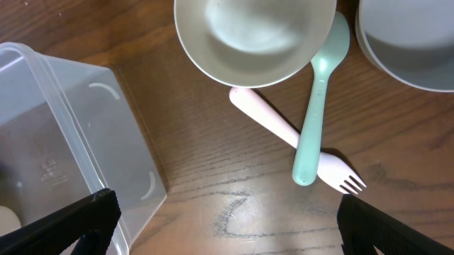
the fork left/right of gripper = right
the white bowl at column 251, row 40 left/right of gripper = right
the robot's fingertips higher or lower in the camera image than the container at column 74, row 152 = lower
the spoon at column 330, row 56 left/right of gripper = right
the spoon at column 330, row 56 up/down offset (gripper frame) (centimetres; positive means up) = 4
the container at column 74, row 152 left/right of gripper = left
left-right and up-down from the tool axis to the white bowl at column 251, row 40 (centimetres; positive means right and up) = [2, 6]
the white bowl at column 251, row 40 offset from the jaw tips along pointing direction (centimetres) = 16
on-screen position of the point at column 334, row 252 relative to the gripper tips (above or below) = below
